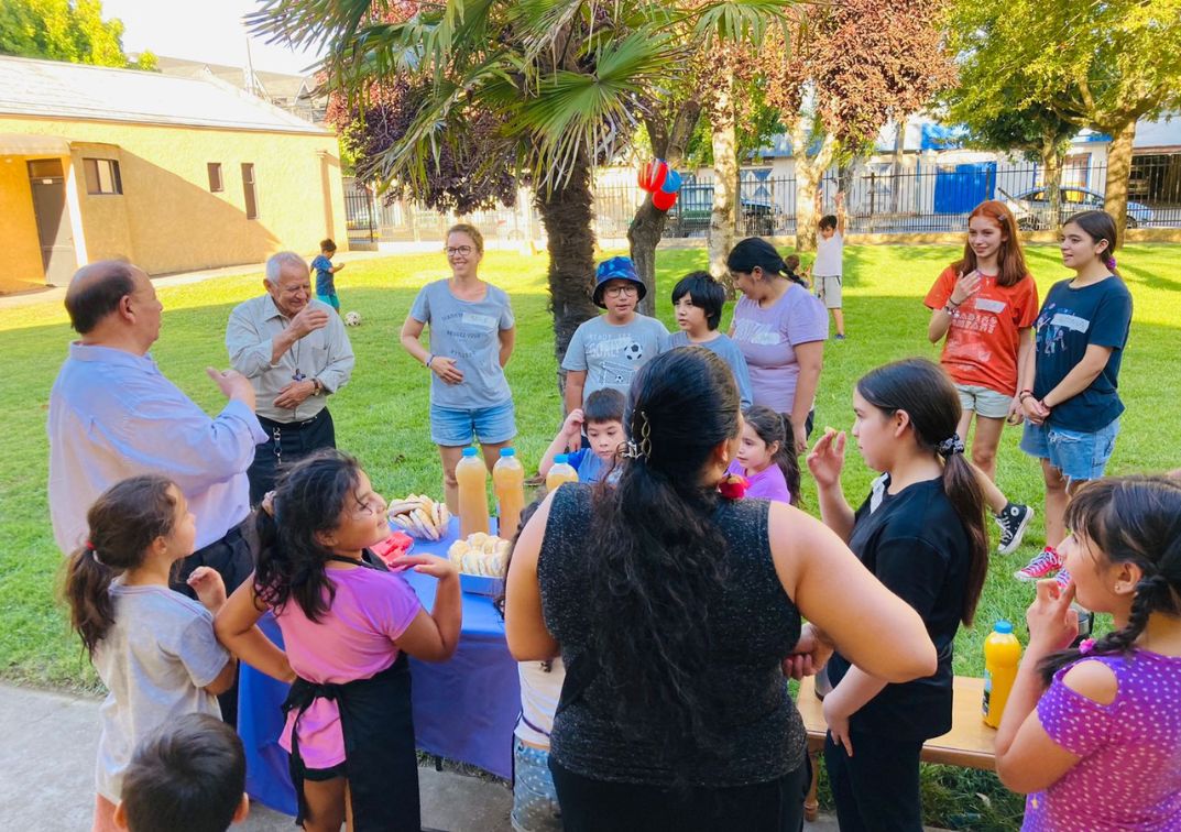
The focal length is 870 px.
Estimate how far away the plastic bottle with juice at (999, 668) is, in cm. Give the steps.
Opposite edges: (1009, 621), (985, 724)
True span ≈ 31.7 cm
Span in the image = √((1009 - 985)² + (724 - 621)²) = 106 px
Depth = focal length · true span / span in the image = 870 · 31.7 / 106 = 260.2 cm
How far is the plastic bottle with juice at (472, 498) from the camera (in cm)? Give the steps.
Opposite edges: (469, 447), (474, 534)
True span ≈ 34.4 cm
Span in the image = √((474 - 469)² + (534 - 447)²) = 87 px
Depth = focal length · true span / span in the image = 870 · 34.4 / 87 = 344.0 cm
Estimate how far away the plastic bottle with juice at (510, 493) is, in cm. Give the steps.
Opposite edges: (505, 447), (509, 540)
True span ≈ 36.4 cm
Span in the image = √((509 - 505)² + (540 - 447)²) = 93 px
Depth = focal length · true span / span in the image = 870 · 36.4 / 93 = 340.5 cm
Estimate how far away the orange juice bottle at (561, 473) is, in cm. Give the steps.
Opposite edges: (545, 485), (576, 472)
True span ≈ 13.1 cm
Span in the image = √((576 - 545)² + (485 - 472)²) = 34 px
Depth = focal length · true span / span in the image = 870 · 13.1 / 34 = 335.2 cm
